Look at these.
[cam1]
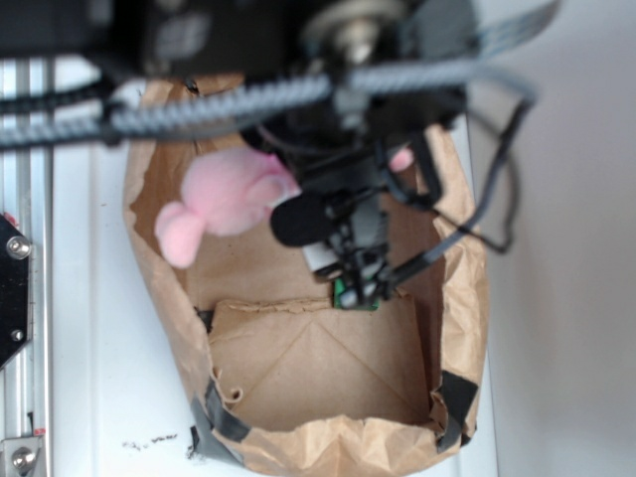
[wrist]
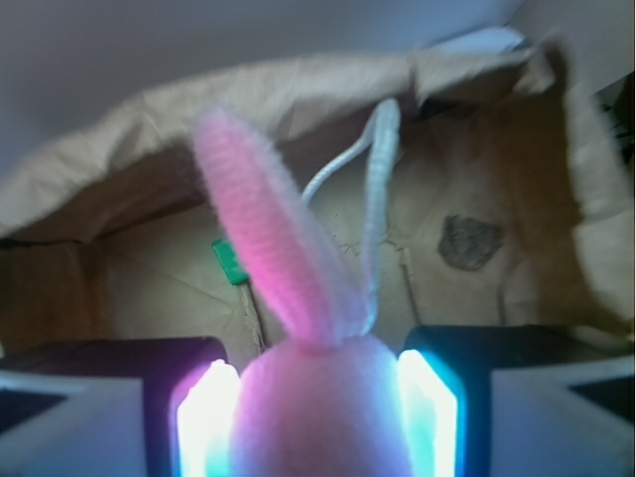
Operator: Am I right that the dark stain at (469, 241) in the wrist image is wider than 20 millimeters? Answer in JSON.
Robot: {"result": true}
